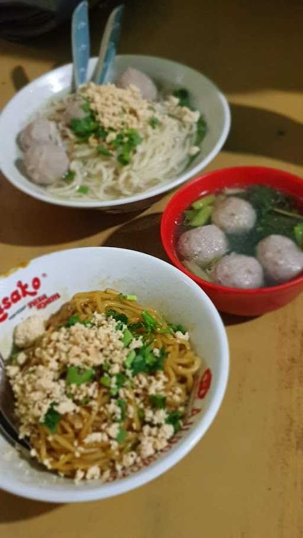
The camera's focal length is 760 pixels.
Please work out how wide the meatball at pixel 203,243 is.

About 0.037 m

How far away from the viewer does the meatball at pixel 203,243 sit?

About 0.578 m

